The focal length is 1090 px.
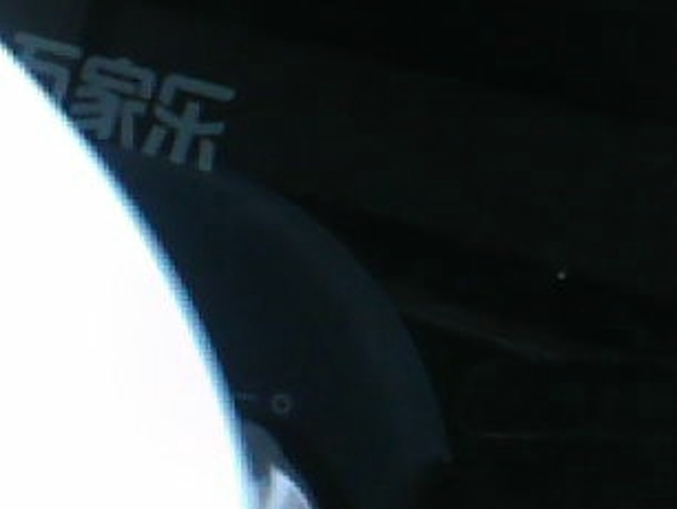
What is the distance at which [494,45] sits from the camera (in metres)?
0.179

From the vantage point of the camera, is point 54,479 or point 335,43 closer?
point 54,479

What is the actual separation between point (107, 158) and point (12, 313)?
0.069m

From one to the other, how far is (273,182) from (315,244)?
0.043ft

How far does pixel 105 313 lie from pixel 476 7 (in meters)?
0.088

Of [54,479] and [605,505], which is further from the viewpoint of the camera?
[605,505]

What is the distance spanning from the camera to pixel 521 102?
0.582ft

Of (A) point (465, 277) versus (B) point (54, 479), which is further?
(A) point (465, 277)

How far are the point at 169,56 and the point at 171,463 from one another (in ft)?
0.299

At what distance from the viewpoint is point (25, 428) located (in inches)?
5.10

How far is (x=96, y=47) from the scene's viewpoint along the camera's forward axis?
19.4cm

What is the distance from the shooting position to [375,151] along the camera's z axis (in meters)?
0.181

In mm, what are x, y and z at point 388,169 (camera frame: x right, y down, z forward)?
(8, -14, 180)

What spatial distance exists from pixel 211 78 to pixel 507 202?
0.055 meters

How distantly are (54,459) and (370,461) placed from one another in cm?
6.1

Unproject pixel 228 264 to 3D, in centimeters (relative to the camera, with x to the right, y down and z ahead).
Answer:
(-1.8, 0.2, 18.3)

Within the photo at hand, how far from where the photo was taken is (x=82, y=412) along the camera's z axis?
0.126 m

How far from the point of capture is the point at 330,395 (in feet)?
0.582

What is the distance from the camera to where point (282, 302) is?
0.592ft

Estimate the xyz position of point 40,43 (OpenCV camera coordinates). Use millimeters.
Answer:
(-54, -38, 197)

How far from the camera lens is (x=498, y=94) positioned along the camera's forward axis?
178mm
